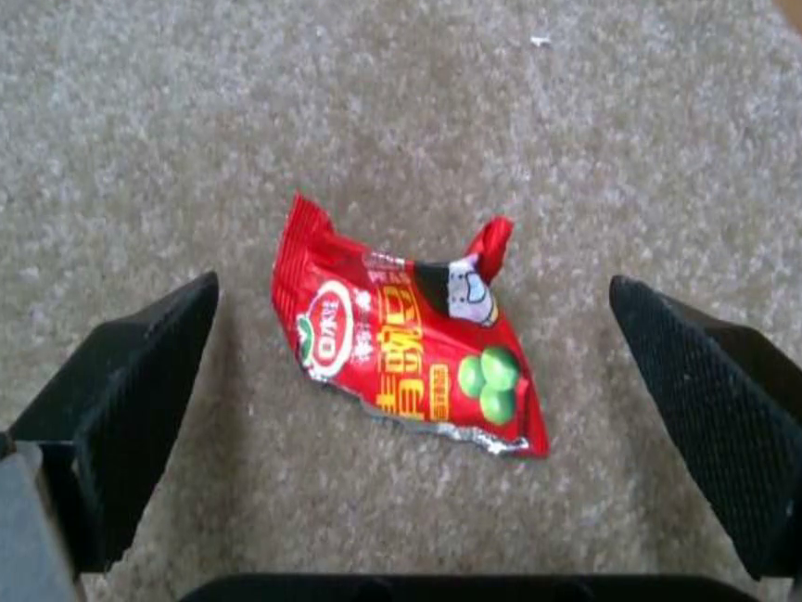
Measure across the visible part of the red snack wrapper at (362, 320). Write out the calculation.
Real span ≈ 6.2 cm
Edges: (275, 311), (517, 338)
Span in the image = sqrt((517 - 275)^2 + (338 - 311)^2) = 244 px
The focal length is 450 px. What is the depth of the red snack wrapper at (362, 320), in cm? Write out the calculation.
Depth = focal length * real span / span in the image = 450 * 6.2 / 244 = 11.4 cm
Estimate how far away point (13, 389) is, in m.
0.11
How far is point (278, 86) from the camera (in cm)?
15.8
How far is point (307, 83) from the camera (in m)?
0.16
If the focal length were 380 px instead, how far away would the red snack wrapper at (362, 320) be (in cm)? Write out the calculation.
Depth = focal length * real span / span in the image = 380 * 6.2 / 244 = 9.7 cm
